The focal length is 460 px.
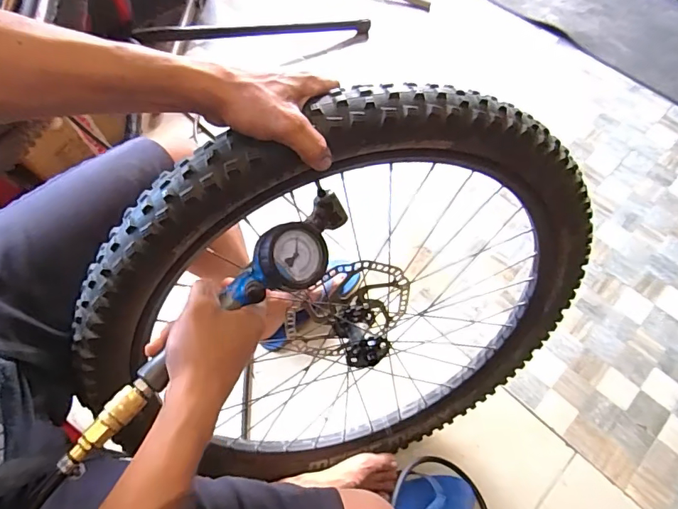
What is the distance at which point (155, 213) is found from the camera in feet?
1.360

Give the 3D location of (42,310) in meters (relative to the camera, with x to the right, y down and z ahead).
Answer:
(-0.303, 0.057, 0.475)

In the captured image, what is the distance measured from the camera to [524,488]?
86.4 cm

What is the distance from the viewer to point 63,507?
1.254 ft

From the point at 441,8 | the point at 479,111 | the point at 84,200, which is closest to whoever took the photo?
the point at 479,111

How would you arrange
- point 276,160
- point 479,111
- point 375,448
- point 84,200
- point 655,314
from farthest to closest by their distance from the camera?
1. point 655,314
2. point 375,448
3. point 84,200
4. point 479,111
5. point 276,160

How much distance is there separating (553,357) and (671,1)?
1.345 m

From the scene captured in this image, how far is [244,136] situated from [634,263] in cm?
104.6

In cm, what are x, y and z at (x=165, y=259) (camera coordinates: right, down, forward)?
(-16.4, 0.5, 43.9)

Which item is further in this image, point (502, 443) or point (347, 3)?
point (347, 3)

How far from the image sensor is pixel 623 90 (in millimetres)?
1349

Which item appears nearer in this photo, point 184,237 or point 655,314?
point 184,237

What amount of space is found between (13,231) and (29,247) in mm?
27

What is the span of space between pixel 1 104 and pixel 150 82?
100 millimetres

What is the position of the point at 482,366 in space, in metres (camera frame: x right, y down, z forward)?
(0.247, 0.193, 0.801)

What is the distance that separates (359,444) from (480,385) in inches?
9.41

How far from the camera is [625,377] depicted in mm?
960

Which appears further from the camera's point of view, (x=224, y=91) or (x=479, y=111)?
(x=479, y=111)

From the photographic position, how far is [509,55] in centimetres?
148.6

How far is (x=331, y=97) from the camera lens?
0.420 meters

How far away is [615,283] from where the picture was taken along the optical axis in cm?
107.0

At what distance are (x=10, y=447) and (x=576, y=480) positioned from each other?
897 mm

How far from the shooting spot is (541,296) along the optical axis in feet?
2.334
